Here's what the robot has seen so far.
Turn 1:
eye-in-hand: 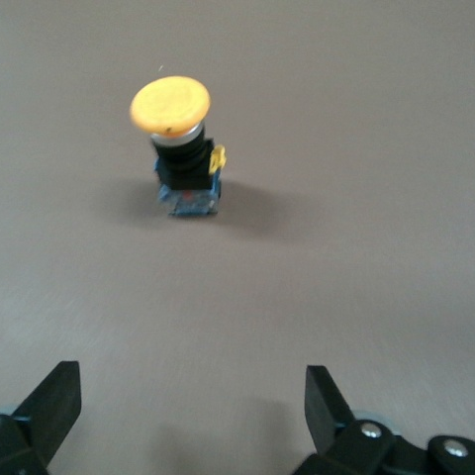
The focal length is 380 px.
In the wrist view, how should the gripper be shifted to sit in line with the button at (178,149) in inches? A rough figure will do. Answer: 0 in to the left and 4 in up
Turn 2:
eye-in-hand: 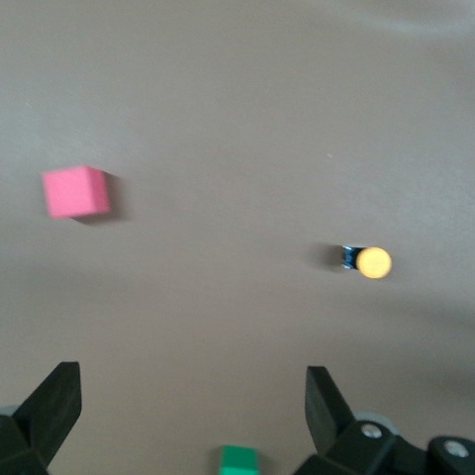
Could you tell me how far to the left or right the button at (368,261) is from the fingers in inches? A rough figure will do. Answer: 8 in to the right
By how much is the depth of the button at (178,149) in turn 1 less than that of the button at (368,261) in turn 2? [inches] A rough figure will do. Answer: 11 in
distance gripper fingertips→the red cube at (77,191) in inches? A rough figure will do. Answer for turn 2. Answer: 15 in
